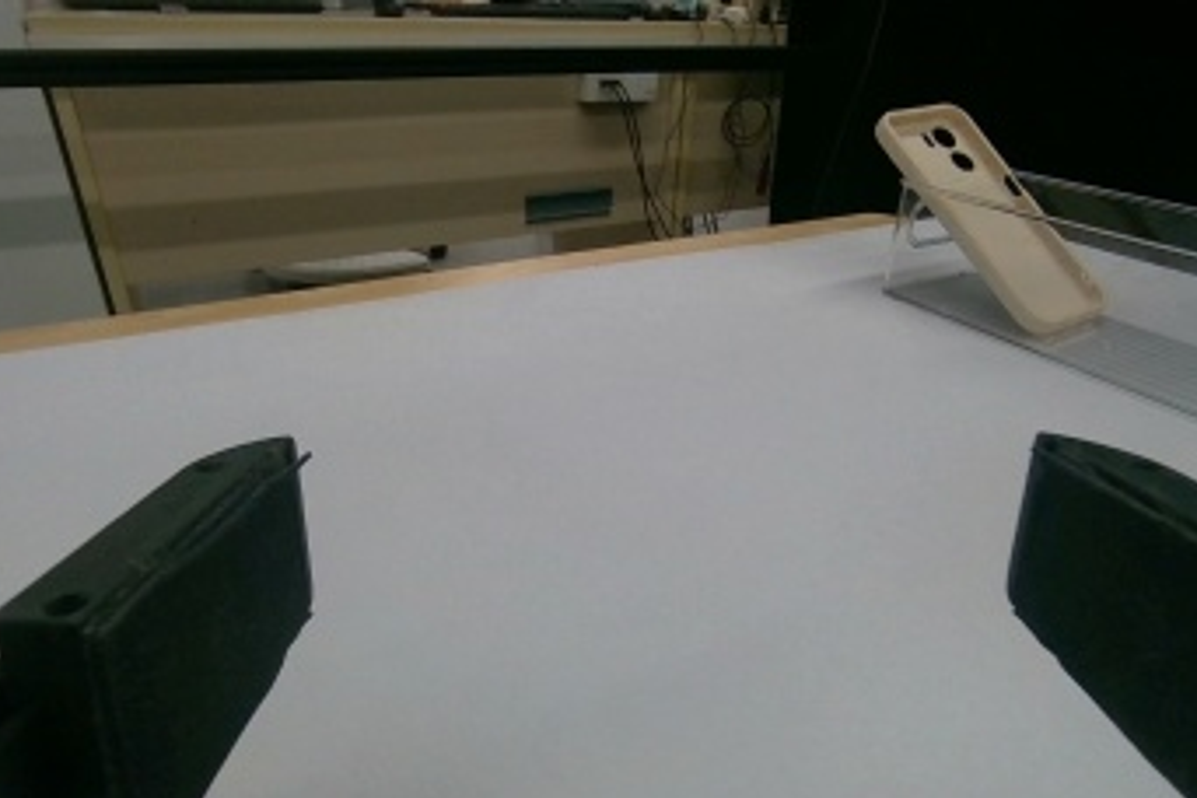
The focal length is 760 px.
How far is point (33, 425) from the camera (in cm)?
32.8
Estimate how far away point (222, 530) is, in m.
0.071
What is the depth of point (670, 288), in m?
0.500
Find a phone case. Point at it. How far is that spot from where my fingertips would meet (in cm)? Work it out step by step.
Where the fingertips would meet: at (640, 470), depth ≈ 11.4 cm
Phone case: at (988, 218), depth ≈ 46.7 cm
Forward = object depth − fingertip depth = 46.7 − 11.4 = 35.3 cm
Right of the fingertips ≈ 24.6 cm
Down from the fingertips ≈ -13.2 cm
Straight-line distance = √(forward² + right² + down²) = √(35.3² + 24.6² + (-13.2)²) = 45.0 cm
